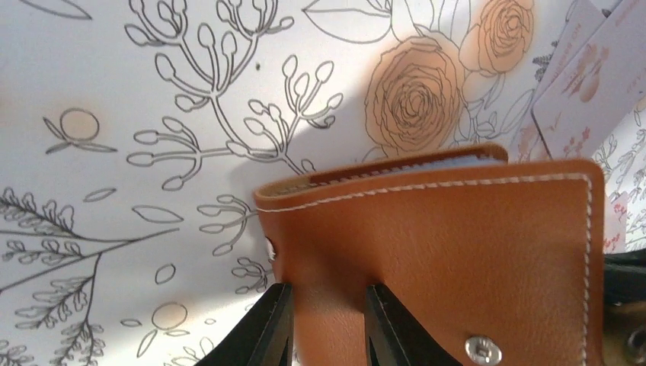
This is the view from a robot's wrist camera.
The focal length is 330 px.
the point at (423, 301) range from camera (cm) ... 9
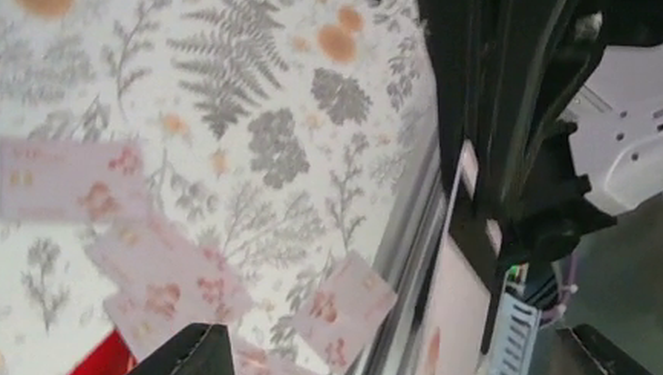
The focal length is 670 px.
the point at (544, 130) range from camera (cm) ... 16
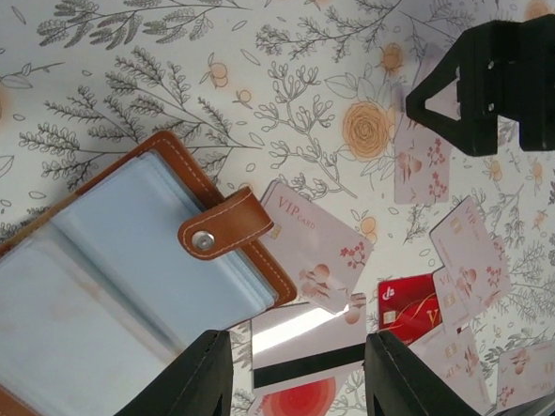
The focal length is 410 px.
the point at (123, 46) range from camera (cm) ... 21
